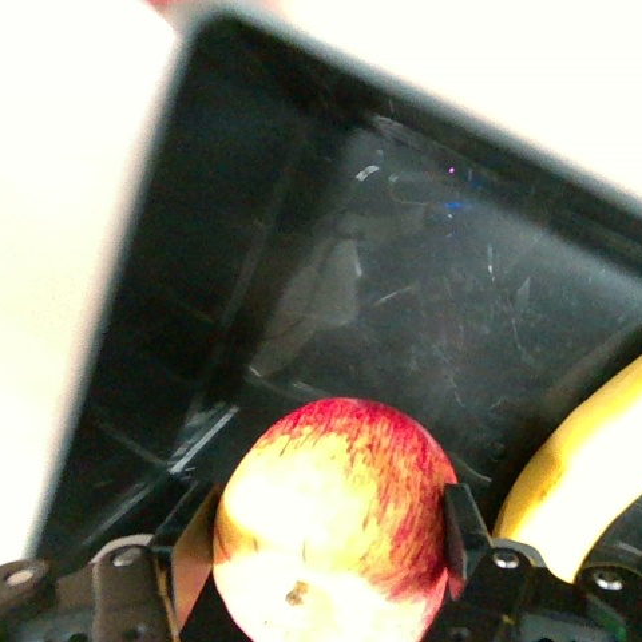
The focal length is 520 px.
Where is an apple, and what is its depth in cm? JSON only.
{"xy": [329, 528], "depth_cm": 12.7}
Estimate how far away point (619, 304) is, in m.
0.224
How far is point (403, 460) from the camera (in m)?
0.145
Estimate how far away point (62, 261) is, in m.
0.276
